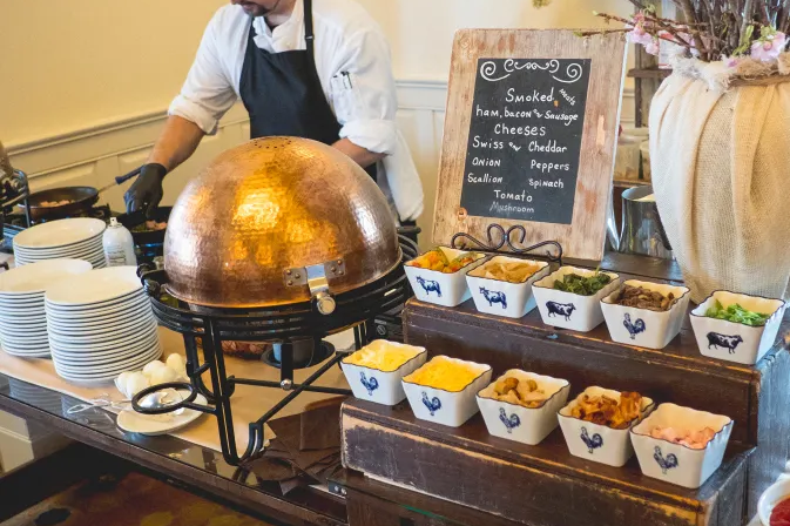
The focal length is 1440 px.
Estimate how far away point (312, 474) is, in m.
2.53
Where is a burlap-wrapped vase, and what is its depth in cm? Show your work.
Location: (750, 164)
Opposite edges: (703, 298), (785, 52)
Apparent span = sqrt((785 - 703)^2 + (298 - 52)^2) = 259 px
Real span: about 42.6 cm
Depth = focal length * real span / apparent span = 1440 * 42.6 / 259 = 236.8 cm
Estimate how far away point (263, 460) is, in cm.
262.5
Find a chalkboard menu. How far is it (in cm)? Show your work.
Location: (531, 137)
Opposite edges: (519, 243), (552, 29)
Apparent span = sqrt((552 - 519)^2 + (243 - 29)^2) = 217 px
Real span: about 41.5 cm
Depth = focal length * real span / apparent span = 1440 * 41.5 / 217 = 275.4 cm
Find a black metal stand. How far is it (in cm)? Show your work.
Location: (261, 329)
Opposite edges: (132, 399), (411, 294)
Apparent span = sqrt((411 - 132)^2 + (399 - 294)^2) = 298 px
Real span: about 52.5 cm
Depth = focal length * real span / apparent span = 1440 * 52.5 / 298 = 253.7 cm
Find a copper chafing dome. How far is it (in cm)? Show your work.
Location: (277, 228)
Opposite edges: (167, 244), (390, 211)
Apparent span = sqrt((390 - 167)^2 + (244 - 211)^2) = 225 px
Real span: about 39.2 cm
Depth = focal length * real span / apparent span = 1440 * 39.2 / 225 = 250.9 cm
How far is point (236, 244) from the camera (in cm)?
247.8
